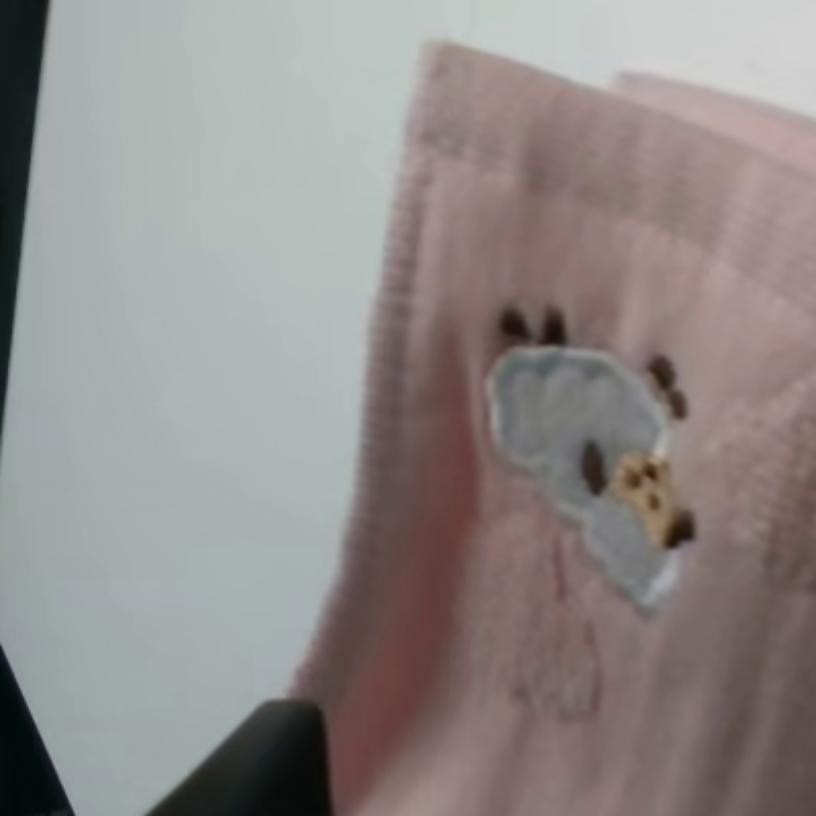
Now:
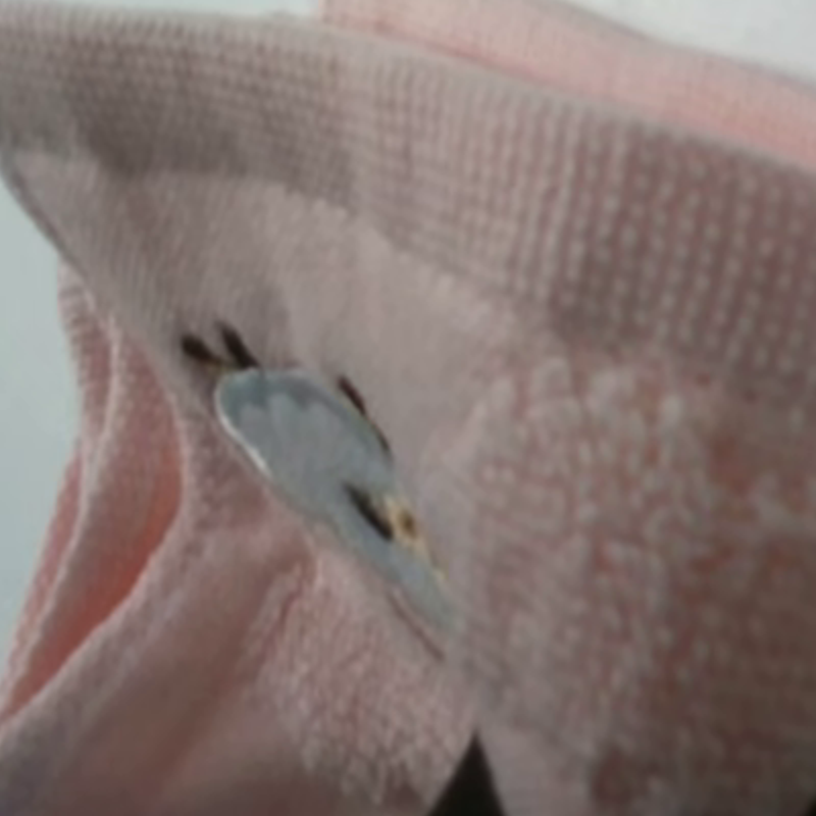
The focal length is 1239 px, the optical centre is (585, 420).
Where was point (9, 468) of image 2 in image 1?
[295, 469]
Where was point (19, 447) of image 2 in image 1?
[305, 452]
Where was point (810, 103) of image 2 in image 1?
out of view
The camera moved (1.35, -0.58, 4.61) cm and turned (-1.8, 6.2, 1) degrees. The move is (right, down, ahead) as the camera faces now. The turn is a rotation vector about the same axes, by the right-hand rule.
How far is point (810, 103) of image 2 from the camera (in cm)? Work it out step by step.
Match in image 1: out of view, so can't triangulate
Estimated depth ≈ 11.1 cm
